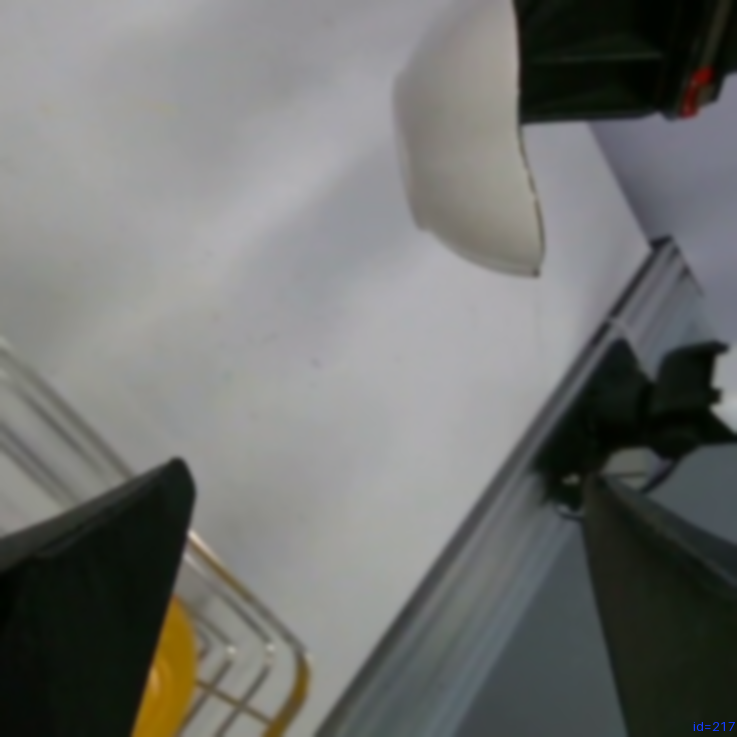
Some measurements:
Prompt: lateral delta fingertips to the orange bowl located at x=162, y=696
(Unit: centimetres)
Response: left: 10.9cm

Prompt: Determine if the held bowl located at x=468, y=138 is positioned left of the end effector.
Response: no

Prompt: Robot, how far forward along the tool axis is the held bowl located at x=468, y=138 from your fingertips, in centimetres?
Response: 10.0cm

